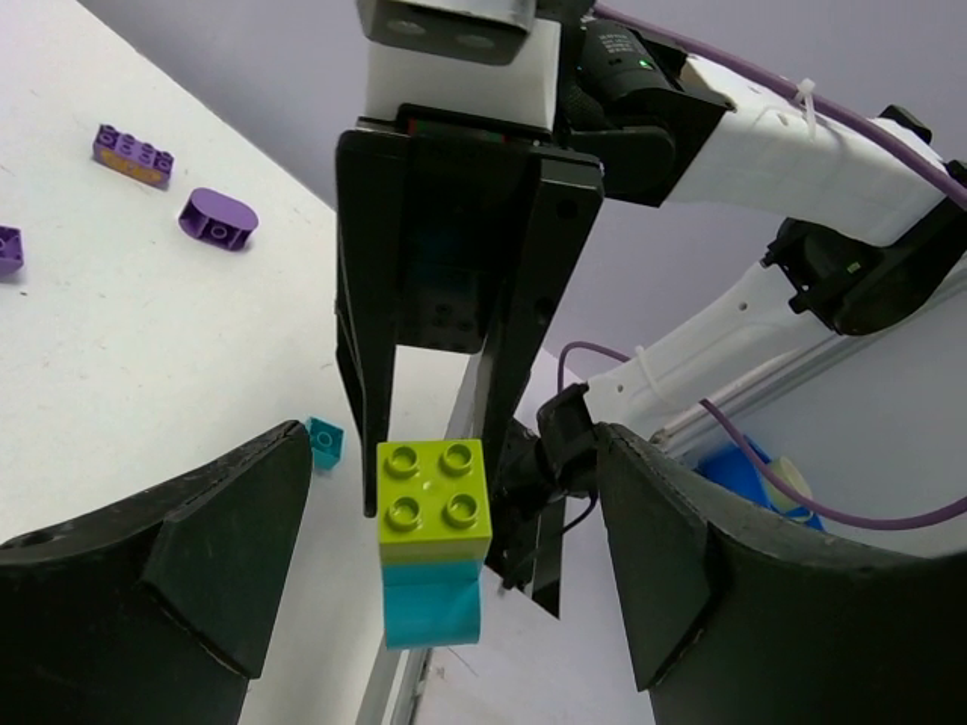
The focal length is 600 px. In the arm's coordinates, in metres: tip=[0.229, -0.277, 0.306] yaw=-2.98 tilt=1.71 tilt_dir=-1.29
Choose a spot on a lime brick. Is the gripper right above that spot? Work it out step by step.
Lime brick: at (431, 497)
Where the gripper would land: (381, 495)
Error right in the image ≈ 0.012 m
Error up in the image ≈ 0.001 m
Image right, in the arm's axes = (cos(yaw), sin(yaw)) = (cos(-2.98), sin(-2.98)) = (-0.987, -0.161)
Image up, in the arm's axes = (-sin(yaw), cos(yaw)) = (0.161, -0.987)
Move = error right · image right + error up · image up = 0.012 · (-0.987, -0.161) + 0.001 · (0.161, -0.987) = (-0.012, -0.003) m
New position = tip + move = (0.229, -0.277) + (-0.012, -0.003) = (0.217, -0.280) m
Distance to move = √((-0.012)² + (-0.003)²) = 0.012 m
Lined up (within 0.02 m)? 0.012 < 0.02, so yes
